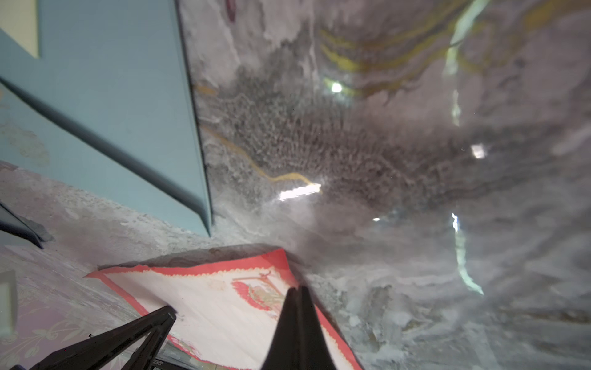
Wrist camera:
Compute the depth of the table located at (300, 191) in camera coordinates. No need to be exact. -> The depth is 77 millimetres.
I'd like to know which is nearer the camera: pixel (210, 340) or pixel (120, 88). -> Pixel (120, 88).
Is pixel (346, 328) at a shallower depth than pixel (160, 129)? -> No.
Could you work out the distance between the table located at (300, 191) and pixel (541, 319)? No need to be exact. -> Best guess: 99 millimetres.
Pixel (210, 340) is how far from pixel (202, 59)? No need to be exact. -> Around 257 millimetres, point to point.
Tell me how far into the scene pixel (541, 319) sits, measured from the camera. No need to be exact. -> It's roughly 76 millimetres from the lens.
the depth at pixel (202, 59)? No need to be exact. -> The depth is 61 millimetres.
What is the depth value of pixel (495, 326)? No need to be exact. -> Approximately 85 millimetres.
